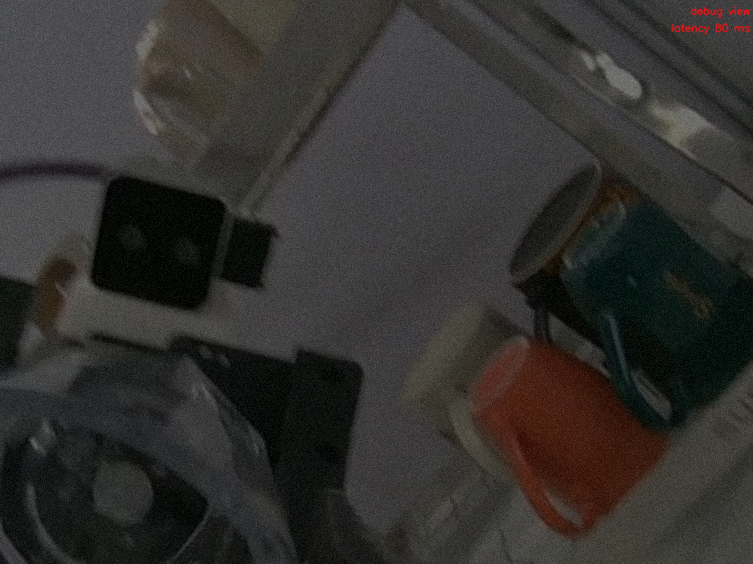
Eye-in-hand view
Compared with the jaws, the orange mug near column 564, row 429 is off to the right.
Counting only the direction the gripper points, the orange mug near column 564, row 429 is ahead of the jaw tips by 23.0 cm.
